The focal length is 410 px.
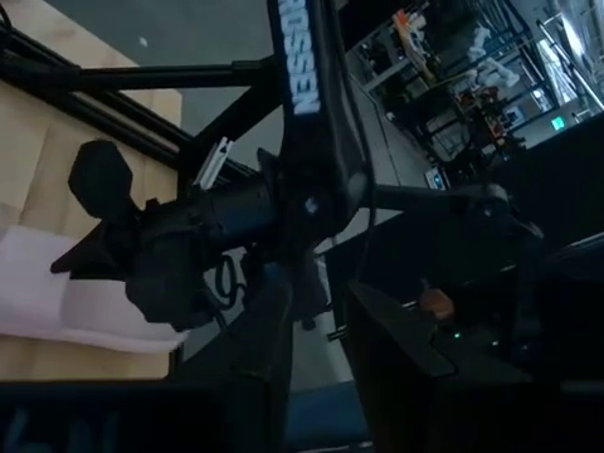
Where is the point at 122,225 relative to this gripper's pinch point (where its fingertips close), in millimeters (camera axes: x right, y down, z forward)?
(-149, -21, 212)

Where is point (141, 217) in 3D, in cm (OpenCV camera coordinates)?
(-13.6, -0.8, 33.8)

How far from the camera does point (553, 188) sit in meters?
1.869

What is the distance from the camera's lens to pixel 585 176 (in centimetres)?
179.1

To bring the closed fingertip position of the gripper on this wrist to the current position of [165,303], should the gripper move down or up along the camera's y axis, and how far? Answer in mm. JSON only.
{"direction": "down", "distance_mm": 40}

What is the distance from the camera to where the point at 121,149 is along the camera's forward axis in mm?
573

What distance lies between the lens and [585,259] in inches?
67.77

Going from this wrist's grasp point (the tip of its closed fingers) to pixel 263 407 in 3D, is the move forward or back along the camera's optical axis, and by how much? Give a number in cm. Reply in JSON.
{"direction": "back", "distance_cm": 5.4}

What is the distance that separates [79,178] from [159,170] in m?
0.342

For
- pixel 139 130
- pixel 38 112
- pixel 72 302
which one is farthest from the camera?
pixel 139 130

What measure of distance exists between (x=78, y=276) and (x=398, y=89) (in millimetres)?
5242

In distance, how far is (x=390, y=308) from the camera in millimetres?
86

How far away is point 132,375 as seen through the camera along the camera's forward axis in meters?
0.444

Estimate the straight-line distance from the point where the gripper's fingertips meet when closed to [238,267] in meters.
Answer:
0.284

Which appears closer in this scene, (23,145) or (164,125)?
(23,145)

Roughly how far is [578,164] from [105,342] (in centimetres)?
202.3

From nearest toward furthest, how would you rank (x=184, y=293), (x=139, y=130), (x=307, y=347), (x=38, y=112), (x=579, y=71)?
(x=184, y=293)
(x=38, y=112)
(x=139, y=130)
(x=307, y=347)
(x=579, y=71)

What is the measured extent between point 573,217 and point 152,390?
6.892 feet

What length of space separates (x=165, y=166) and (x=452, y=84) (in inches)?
197.31

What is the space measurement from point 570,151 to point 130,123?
75.82 inches

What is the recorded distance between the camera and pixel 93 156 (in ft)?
0.971

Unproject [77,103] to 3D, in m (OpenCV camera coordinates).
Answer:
(-0.302, -0.165, 0.529)

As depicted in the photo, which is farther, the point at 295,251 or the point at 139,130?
the point at 139,130

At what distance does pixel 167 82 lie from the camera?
514 millimetres

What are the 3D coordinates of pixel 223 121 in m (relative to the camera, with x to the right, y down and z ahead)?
(-0.117, -0.155, 0.596)

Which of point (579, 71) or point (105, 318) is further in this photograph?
point (579, 71)

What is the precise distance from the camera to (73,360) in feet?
1.314
